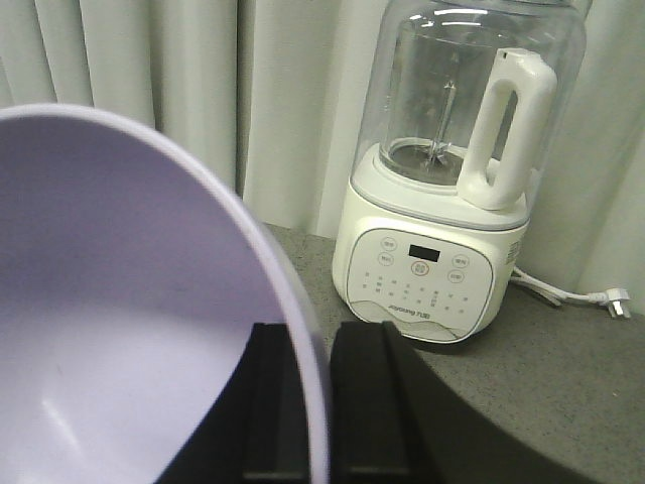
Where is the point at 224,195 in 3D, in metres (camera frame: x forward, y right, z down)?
(0.097, -0.019, -0.006)

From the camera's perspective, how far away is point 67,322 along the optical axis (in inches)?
6.04

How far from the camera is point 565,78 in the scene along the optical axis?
45.9 cm

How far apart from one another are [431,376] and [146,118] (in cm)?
74.6

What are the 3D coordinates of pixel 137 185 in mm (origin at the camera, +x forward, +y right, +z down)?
(129, -48, -10)

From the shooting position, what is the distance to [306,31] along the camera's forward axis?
636mm

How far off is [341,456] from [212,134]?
69.9cm

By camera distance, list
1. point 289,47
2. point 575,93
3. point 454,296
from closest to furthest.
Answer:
point 454,296, point 575,93, point 289,47

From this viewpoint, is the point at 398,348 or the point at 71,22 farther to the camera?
the point at 71,22

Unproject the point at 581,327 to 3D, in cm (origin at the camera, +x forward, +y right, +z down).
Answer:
(64.2, 32.6, 13.1)

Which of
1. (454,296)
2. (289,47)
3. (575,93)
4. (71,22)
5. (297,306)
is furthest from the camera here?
(71,22)

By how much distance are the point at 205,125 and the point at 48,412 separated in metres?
0.617

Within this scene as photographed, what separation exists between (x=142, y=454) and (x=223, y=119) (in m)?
0.616

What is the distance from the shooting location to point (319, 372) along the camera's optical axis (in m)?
0.084

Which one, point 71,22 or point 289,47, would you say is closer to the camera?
point 289,47

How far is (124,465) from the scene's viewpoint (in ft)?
0.475

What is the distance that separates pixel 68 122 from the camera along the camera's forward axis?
4.32 inches

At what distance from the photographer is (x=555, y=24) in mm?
445

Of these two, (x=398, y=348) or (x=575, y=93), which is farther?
(x=575, y=93)

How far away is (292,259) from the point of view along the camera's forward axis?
2.298 feet

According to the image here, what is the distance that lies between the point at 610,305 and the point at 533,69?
1.240 feet

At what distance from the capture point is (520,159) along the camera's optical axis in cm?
47.4

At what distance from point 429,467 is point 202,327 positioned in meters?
0.099
